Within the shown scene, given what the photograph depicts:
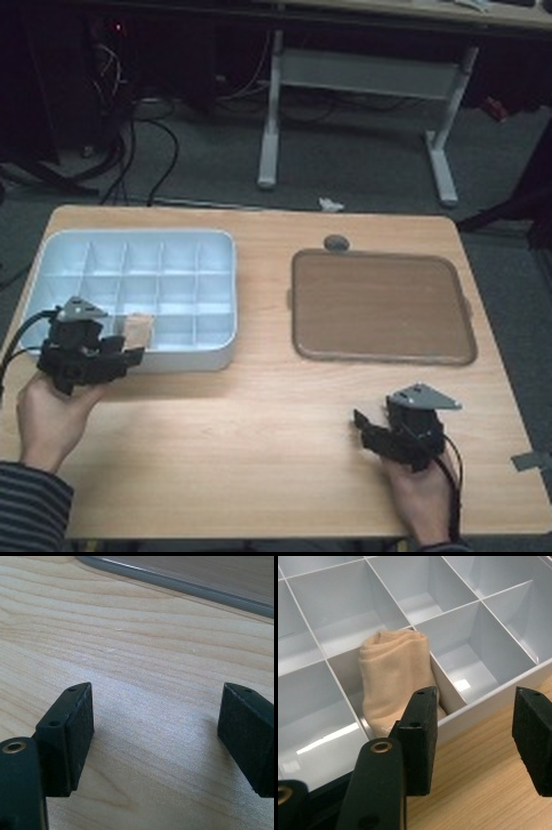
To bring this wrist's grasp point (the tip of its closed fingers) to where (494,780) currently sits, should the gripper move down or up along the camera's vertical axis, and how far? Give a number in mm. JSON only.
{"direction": "down", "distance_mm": 60}

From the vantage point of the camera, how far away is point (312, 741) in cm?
19.6

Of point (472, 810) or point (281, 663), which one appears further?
point (281, 663)

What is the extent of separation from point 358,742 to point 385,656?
0.075m

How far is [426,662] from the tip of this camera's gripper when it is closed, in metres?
0.068

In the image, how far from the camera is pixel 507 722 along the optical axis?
0.205 metres

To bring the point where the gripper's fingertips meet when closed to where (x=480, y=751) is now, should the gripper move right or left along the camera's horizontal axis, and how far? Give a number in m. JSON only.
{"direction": "right", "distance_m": 0.026}

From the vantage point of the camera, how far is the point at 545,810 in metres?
0.173

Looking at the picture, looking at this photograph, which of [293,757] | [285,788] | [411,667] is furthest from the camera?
[293,757]

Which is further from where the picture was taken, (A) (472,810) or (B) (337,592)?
(B) (337,592)

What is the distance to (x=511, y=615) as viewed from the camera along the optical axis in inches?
9.15

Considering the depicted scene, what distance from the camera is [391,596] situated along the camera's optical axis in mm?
189

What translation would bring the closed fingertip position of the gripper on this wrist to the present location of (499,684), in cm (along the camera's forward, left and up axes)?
(10.5, -5.0, 1.5)

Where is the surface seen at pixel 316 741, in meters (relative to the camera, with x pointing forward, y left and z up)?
(0.196, 0.072, -0.036)

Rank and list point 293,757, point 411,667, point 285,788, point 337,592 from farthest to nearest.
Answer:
1. point 337,592
2. point 293,757
3. point 411,667
4. point 285,788

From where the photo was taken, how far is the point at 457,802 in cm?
17.8

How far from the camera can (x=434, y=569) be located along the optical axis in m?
0.234

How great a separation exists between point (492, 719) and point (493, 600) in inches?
3.97

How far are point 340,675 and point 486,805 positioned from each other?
0.141 metres

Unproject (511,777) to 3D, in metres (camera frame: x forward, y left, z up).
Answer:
(0.185, -0.075, -0.067)

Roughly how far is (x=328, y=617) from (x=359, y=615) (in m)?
0.028

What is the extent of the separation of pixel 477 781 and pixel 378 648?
0.121 m

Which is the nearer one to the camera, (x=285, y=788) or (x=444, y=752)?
(x=285, y=788)

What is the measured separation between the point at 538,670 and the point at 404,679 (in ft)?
0.285

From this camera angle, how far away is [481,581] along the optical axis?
0.865 feet

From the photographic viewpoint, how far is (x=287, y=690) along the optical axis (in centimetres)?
17.1

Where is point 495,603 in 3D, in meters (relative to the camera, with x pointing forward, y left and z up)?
(0.204, -0.069, 0.077)
